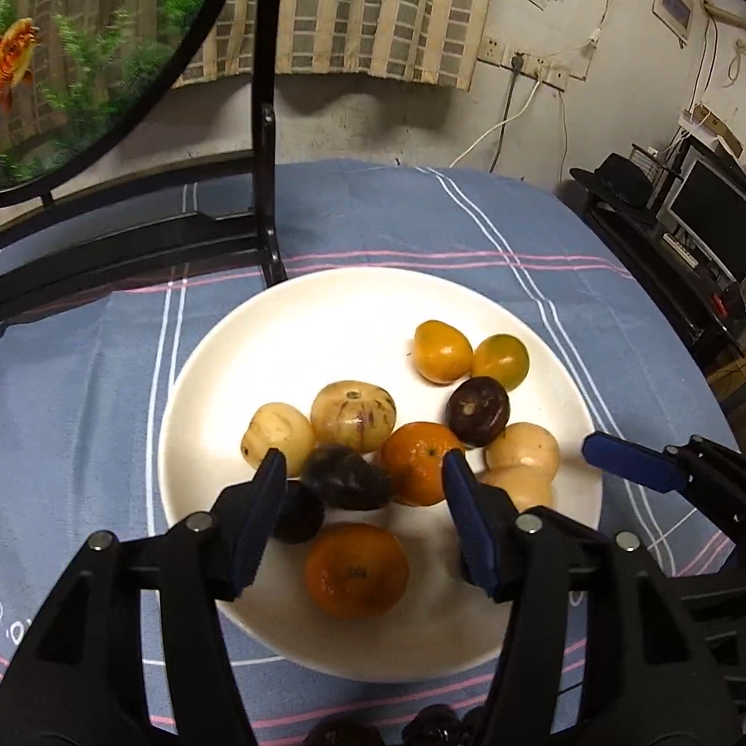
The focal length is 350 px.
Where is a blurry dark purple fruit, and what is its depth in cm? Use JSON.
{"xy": [345, 480], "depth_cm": 14.3}
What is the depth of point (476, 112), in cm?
75.7
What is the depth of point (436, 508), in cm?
18.1
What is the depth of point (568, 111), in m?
0.76
